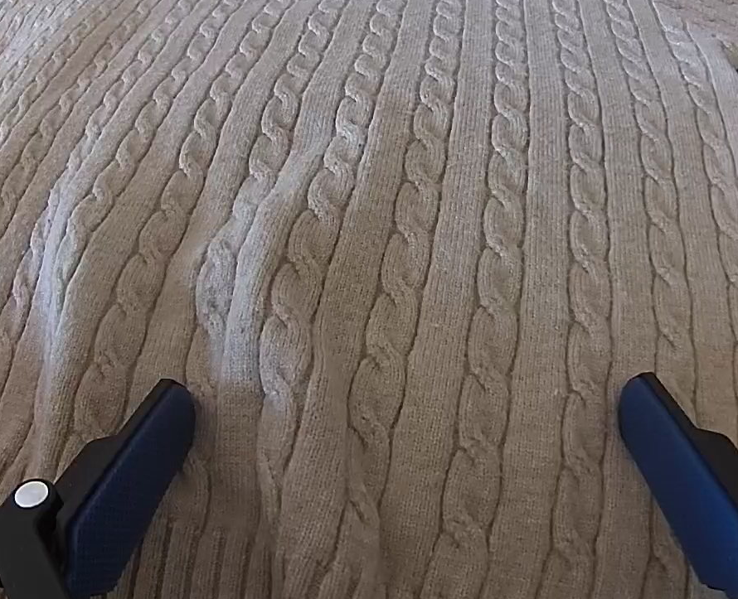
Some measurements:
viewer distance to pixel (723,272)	0.12 m
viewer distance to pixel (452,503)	0.10 m
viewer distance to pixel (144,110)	0.18 m
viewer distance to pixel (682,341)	0.12 m
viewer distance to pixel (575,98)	0.17 m
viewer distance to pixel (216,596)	0.10 m
